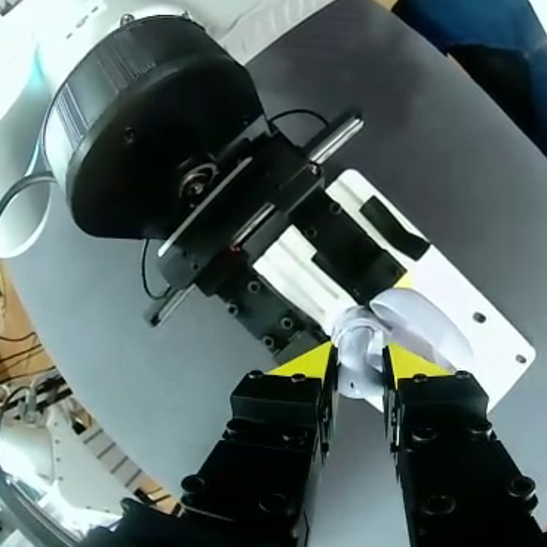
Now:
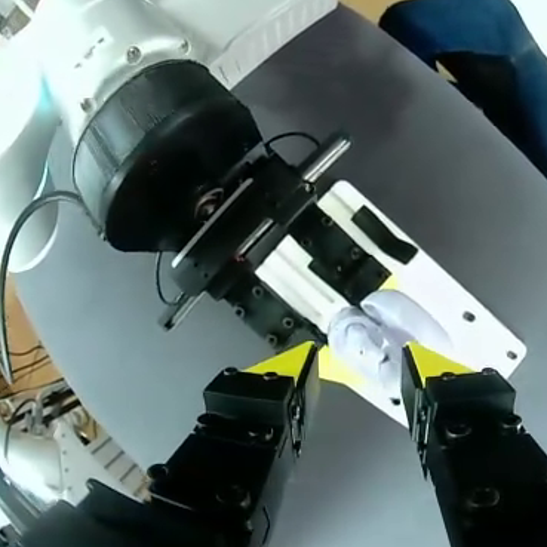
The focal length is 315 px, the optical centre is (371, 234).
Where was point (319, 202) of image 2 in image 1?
[326, 189]
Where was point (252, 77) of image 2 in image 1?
[259, 59]
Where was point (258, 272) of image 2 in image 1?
[257, 264]
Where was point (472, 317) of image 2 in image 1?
[482, 319]
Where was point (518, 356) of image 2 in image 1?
[527, 360]
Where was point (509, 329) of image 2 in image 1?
[518, 332]
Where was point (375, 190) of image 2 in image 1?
[386, 181]
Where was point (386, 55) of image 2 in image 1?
[399, 40]
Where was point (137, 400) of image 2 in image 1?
[130, 394]
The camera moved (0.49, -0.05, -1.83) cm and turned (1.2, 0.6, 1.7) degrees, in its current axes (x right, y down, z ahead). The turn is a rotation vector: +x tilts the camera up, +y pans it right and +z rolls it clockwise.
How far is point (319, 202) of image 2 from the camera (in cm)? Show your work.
In image 1: (326, 189)
Lens distortion: small
Without the rotation = (326, 189) rotated by (-1.2, -0.6, -1.7) degrees = (322, 197)
Parallax in y = 197 - 202 = -5 px, too small to triangulate
Depth by eye: about 31.3 cm
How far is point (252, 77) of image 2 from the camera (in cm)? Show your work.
In image 1: (259, 59)
Lens distortion: too large to triangulate
Depth by eye: about 32.1 cm
